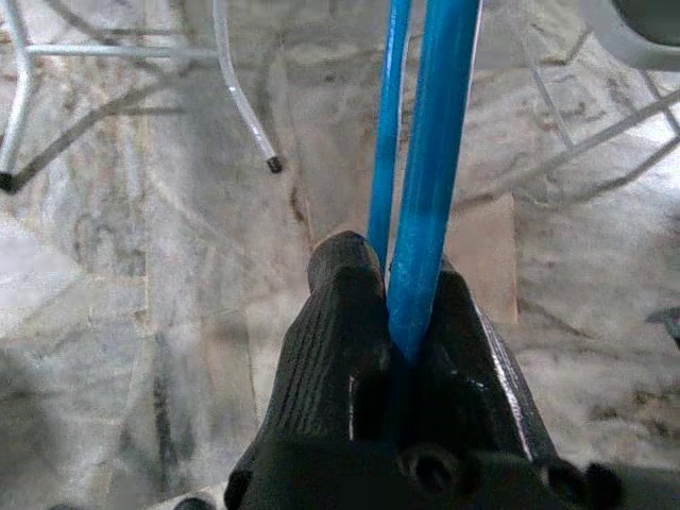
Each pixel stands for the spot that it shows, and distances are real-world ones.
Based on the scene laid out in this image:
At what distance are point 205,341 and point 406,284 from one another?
72.9 centimetres

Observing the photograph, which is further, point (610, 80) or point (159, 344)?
point (610, 80)

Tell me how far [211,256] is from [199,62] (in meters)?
0.46

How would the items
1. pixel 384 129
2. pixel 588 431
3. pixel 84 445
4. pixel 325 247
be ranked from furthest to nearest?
pixel 588 431 → pixel 84 445 → pixel 384 129 → pixel 325 247

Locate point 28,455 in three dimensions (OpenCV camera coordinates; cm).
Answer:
(-45.3, 30.1, 63.4)

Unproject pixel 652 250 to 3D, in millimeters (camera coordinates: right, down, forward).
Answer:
(750, 1, 1022)

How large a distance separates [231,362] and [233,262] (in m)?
0.18

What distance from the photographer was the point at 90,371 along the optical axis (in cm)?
68.6

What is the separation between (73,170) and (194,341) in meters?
0.40

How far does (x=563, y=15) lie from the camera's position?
4.218ft

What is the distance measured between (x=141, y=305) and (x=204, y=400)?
193mm

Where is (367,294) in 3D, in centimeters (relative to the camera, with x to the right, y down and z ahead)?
(0.4, 0.7, 6.7)

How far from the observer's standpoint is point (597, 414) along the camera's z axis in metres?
0.84

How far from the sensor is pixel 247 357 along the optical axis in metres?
0.74

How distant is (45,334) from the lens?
0.69m

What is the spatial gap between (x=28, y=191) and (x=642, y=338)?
1.25 meters

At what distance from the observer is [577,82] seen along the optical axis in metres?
1.19

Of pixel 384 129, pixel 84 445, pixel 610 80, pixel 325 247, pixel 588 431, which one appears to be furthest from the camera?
pixel 610 80

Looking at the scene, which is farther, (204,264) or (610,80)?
(610,80)

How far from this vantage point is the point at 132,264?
2.489 feet

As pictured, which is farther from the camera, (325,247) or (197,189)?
(197,189)

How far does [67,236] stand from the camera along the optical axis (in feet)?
2.48

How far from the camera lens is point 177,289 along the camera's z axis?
2.484 ft
